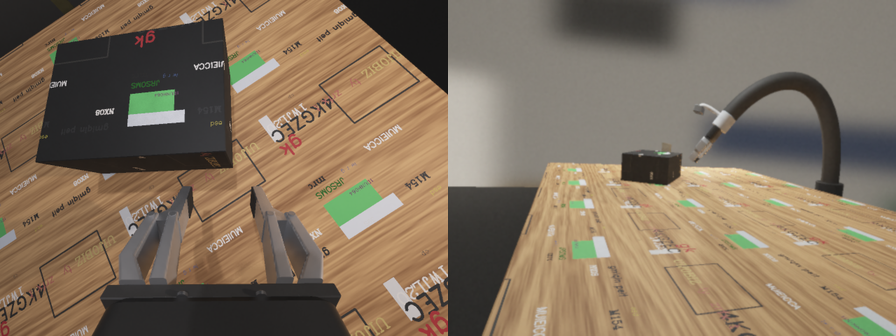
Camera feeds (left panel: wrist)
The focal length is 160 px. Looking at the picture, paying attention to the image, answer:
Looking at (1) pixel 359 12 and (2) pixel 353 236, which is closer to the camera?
(2) pixel 353 236

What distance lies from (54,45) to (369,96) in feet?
1.784

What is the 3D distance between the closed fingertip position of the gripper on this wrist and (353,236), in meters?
0.166

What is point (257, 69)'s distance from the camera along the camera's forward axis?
24.8 cm

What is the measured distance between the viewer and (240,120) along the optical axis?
23.7 cm

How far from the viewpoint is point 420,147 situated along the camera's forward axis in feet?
0.658

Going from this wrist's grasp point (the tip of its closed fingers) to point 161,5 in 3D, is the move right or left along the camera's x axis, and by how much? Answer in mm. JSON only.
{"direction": "left", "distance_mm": 110}

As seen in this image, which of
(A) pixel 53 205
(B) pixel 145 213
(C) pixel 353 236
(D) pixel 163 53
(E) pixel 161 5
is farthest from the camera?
(E) pixel 161 5

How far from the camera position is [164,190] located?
233 mm

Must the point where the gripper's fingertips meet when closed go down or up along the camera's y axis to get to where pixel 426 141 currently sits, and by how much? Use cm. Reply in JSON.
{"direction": "up", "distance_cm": 5.9}

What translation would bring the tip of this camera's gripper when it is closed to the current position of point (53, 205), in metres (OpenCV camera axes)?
(-0.259, 0.030, 0.092)

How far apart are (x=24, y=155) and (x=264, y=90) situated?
1.337ft

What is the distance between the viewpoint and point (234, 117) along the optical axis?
0.785 feet

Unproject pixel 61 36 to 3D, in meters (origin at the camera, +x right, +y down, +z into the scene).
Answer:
(-0.313, -0.252, 0.316)

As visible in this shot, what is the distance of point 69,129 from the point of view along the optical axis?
0.171 m

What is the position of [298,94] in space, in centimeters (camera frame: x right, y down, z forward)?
(10.5, -10.4, 23.3)

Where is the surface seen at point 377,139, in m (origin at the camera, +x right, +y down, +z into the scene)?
(0.195, -0.036, 0.208)

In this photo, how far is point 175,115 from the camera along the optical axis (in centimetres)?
15.8

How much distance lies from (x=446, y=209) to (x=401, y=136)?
3.68 inches

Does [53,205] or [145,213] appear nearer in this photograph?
[145,213]

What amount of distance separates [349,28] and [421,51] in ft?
5.345

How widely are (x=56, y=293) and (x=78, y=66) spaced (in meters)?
0.299

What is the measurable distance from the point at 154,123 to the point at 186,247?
0.159 meters

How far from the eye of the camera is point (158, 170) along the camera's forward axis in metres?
0.226

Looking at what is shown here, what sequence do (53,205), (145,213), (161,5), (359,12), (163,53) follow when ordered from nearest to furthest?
(163,53)
(145,213)
(53,205)
(161,5)
(359,12)

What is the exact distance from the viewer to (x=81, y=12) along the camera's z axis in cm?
32.0

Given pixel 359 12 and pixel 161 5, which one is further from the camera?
pixel 359 12
